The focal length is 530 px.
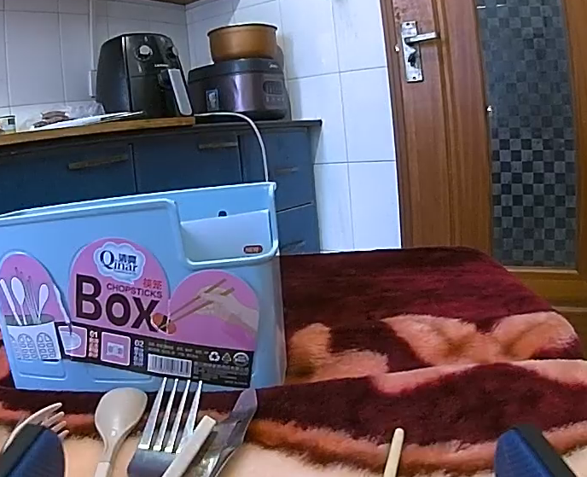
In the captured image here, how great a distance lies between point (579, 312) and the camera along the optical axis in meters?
1.345

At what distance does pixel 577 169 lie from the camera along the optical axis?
1.293 meters

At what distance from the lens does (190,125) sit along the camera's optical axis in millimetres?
1185

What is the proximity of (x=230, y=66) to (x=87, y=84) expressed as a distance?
46.1cm

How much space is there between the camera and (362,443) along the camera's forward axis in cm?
22.2

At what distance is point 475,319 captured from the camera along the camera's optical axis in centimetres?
35.8

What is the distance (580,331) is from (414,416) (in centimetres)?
136.7

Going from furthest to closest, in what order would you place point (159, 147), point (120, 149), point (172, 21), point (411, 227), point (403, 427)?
point (172, 21), point (411, 227), point (159, 147), point (120, 149), point (403, 427)

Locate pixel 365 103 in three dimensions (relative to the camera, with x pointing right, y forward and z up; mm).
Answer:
(229, 1620, 430)

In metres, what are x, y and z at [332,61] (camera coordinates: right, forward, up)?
(0.129, 1.644, 0.582)

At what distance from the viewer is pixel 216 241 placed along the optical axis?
0.336m

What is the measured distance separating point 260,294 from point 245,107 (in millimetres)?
1352

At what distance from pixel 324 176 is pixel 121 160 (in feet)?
2.734

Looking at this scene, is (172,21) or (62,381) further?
(172,21)

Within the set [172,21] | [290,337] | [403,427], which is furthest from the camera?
[172,21]

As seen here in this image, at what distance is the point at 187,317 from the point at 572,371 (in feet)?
0.721

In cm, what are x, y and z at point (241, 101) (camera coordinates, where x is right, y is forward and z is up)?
(-15.5, 155.7, 41.8)

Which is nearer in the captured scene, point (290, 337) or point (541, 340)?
point (541, 340)

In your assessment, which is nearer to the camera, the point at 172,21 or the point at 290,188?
the point at 290,188

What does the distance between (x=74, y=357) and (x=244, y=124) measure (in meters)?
1.165

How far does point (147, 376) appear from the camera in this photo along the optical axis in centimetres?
29.2

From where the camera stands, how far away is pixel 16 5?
4.200ft

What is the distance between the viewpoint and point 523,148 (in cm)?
135.3
